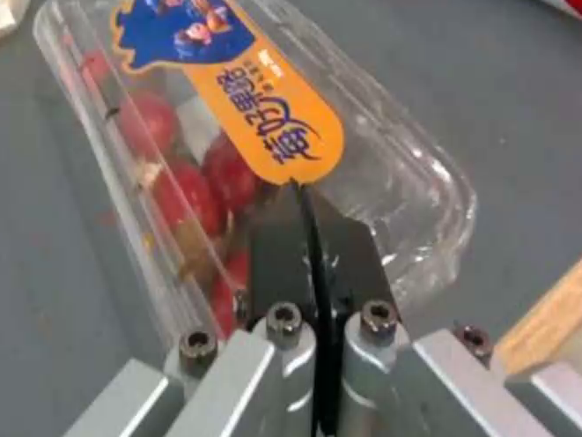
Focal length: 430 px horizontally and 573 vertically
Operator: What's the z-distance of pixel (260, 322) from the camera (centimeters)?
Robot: about 9 centimeters
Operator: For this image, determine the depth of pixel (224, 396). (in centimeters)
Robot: about 7 centimeters
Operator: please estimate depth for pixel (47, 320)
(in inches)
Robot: about 6 inches
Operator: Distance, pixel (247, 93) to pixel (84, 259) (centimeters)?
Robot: about 8 centimeters
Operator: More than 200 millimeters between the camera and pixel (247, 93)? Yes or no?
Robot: no
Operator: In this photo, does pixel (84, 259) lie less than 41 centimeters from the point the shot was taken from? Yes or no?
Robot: yes
